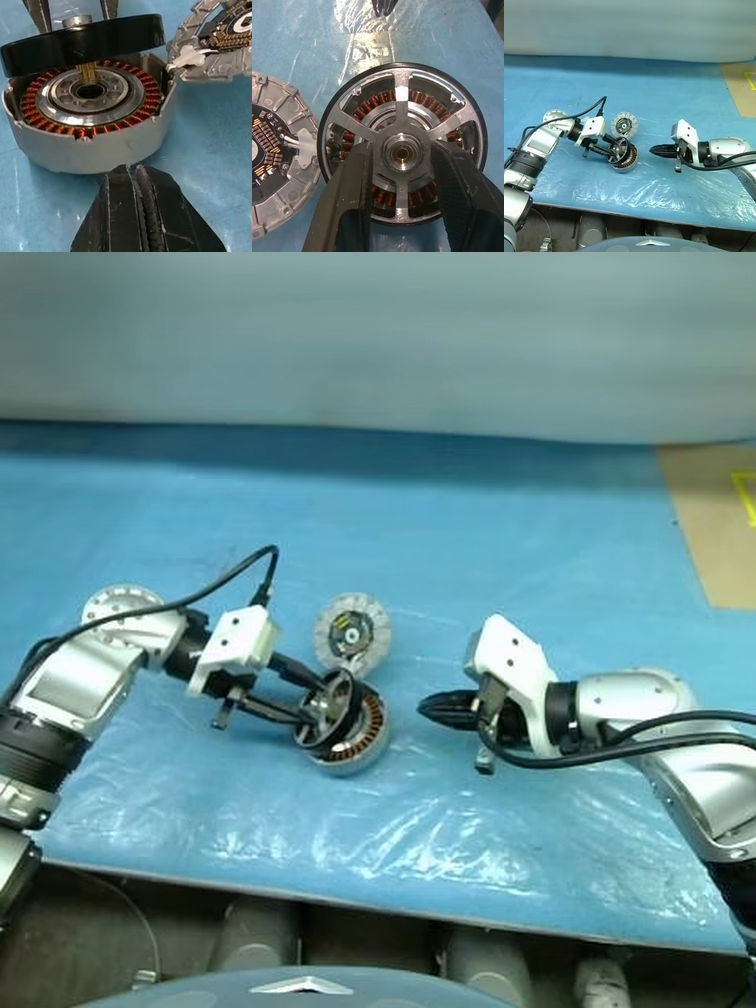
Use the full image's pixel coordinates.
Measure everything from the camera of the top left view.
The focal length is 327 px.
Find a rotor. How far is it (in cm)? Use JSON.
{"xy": [81, 39], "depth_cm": 12.4}
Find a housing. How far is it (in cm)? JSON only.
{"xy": [88, 115], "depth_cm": 15.8}
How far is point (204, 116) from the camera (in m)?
0.193
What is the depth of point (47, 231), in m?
0.168
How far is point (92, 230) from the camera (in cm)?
6.8
